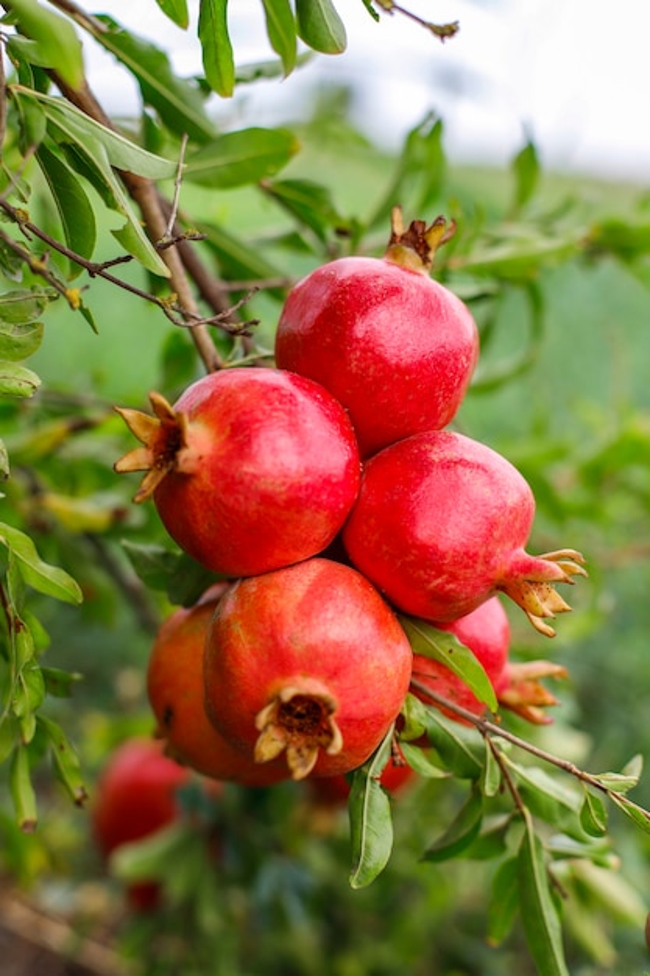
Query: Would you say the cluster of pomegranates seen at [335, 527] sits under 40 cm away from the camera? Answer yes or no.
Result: No
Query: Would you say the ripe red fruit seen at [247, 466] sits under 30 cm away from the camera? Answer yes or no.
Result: No
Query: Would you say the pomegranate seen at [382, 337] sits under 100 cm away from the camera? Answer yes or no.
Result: Yes
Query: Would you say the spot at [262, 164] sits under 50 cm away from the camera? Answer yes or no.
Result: No
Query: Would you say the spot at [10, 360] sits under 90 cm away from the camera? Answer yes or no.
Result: Yes
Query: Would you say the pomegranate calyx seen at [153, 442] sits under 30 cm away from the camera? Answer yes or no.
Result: No
